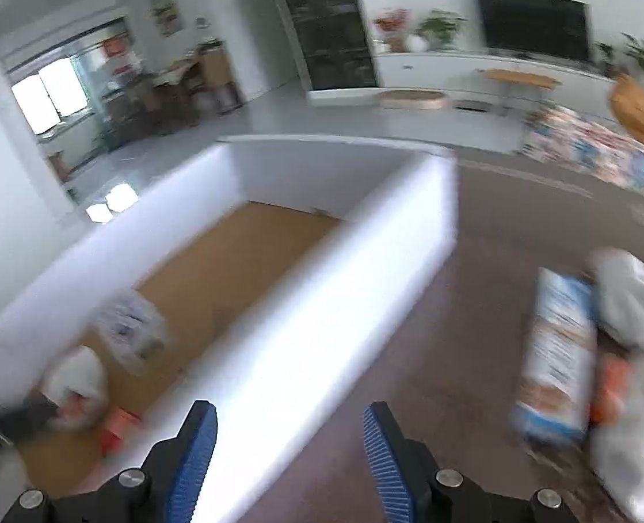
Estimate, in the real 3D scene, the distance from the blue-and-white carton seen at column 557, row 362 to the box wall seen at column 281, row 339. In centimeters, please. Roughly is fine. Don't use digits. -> Eighteen centimetres.
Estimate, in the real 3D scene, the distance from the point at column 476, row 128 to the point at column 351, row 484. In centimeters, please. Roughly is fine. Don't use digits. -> Two hundred twenty-eight centimetres.
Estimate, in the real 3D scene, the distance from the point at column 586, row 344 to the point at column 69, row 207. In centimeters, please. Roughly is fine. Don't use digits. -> Three hundred forty-seven centimetres.
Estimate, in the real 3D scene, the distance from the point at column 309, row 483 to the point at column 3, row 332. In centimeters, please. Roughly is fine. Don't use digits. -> Thirty-seven centimetres.
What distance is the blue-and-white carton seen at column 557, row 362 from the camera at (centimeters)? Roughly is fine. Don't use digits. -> Nineteen centimetres.
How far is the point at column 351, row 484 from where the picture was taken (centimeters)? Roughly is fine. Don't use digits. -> Eighteen centimetres.
